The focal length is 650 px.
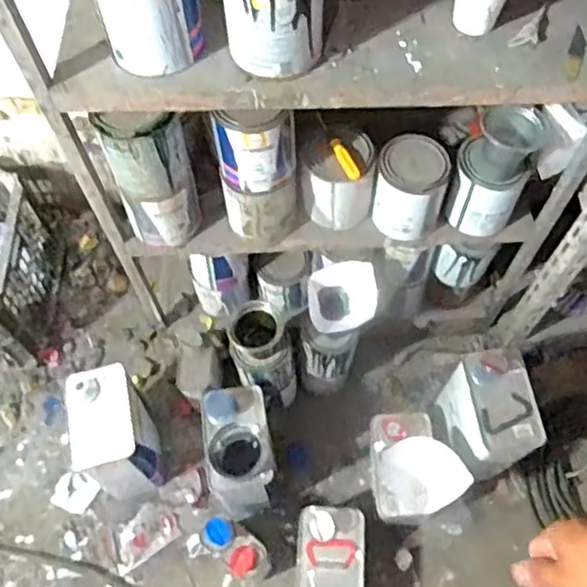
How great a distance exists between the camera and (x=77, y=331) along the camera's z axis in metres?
1.52

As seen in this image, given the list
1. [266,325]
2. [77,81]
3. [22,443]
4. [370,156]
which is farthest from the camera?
[22,443]

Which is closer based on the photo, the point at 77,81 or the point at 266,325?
the point at 77,81

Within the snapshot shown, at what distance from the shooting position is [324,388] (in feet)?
4.58

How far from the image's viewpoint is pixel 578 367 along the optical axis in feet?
4.54

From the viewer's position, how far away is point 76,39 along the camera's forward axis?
0.78 m

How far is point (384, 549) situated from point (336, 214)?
2.172 feet

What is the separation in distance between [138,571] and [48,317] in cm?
57.9

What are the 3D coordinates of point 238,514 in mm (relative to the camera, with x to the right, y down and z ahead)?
(-102, 427, 1307)

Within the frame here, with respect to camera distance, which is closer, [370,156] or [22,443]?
[370,156]

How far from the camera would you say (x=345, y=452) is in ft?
4.52

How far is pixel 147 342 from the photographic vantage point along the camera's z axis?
4.914 ft

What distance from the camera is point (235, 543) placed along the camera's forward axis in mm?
1126

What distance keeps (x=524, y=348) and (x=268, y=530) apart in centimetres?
65.4

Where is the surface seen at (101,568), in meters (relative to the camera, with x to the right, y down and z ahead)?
(-0.356, 0.513, 1.287)

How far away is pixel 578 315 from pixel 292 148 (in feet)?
2.70

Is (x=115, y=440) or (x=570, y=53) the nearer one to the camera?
(x=570, y=53)

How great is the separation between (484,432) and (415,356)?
15.37 inches

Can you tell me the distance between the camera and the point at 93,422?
1155 millimetres

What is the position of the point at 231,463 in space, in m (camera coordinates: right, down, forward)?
(-0.095, 0.265, 1.050)

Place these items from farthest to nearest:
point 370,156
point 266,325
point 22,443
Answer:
1. point 22,443
2. point 266,325
3. point 370,156

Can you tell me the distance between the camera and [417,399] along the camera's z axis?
1.40 metres

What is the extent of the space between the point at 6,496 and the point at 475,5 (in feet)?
4.09
